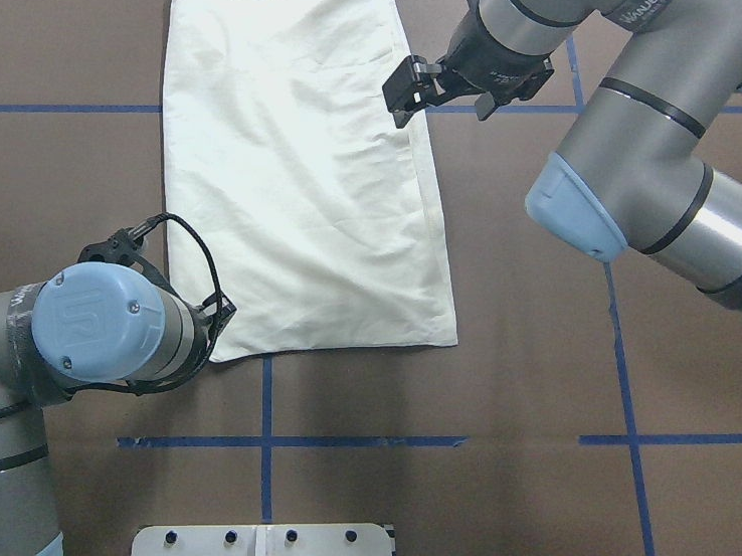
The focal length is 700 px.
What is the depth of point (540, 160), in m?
0.881
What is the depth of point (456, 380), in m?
0.786
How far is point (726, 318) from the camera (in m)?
0.814
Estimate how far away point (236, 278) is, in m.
0.799
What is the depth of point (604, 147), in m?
0.468
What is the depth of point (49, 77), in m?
0.911
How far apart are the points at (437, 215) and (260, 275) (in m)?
0.224
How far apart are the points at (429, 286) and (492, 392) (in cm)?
13.4
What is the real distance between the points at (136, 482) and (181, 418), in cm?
7.7
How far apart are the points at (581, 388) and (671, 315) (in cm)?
14.1
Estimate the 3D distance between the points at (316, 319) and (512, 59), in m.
0.362
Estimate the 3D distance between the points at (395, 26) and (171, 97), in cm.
31.1
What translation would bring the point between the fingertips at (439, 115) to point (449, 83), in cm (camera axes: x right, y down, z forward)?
-1.0, -1.8, -8.9
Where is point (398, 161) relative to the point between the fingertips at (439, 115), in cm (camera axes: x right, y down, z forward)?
-2.0, 4.1, 14.2
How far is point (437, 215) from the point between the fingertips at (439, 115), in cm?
16.0
